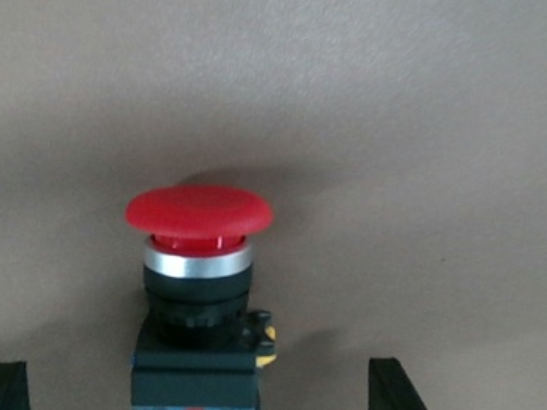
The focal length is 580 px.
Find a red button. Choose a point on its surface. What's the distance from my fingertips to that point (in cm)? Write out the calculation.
Where the fingertips would meet: pixel (198, 370), depth: about 16.4 cm
Red button: pixel (189, 217), depth: about 14.9 cm
Ahead = object depth - fingertip depth = 14.9 - 16.4 = -1.5 cm
Right of the fingertips: about -0.1 cm
Down from the fingertips: about -4.5 cm
Distance = sqrt(ahead^2 + right^2 + down^2) = sqrt((-1.5)^2 + (-0.1)^2 + (-4.5)^2) = 4.7 cm
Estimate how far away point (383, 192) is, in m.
0.17
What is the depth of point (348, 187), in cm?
17.3
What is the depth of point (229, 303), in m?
0.16
